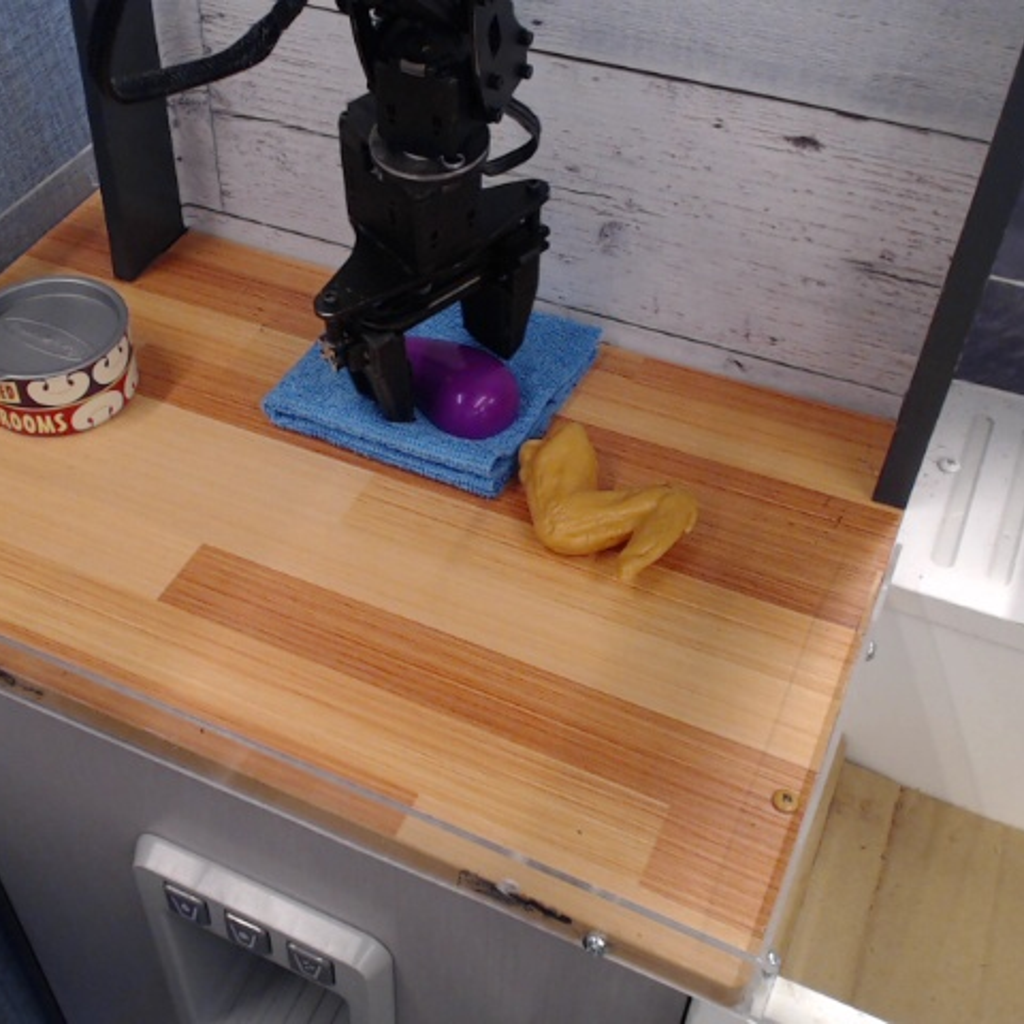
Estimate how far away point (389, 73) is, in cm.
40.7
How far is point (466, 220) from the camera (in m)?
0.454
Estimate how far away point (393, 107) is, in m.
0.416
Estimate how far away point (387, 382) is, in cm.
47.9
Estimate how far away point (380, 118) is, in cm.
42.2
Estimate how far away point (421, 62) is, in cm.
40.0
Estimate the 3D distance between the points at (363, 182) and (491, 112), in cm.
6.1
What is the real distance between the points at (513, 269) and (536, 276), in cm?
1.3
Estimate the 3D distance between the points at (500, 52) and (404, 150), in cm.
4.5
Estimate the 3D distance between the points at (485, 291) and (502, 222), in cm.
4.4
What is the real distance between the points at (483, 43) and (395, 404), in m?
0.146
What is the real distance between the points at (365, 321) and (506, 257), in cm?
6.4
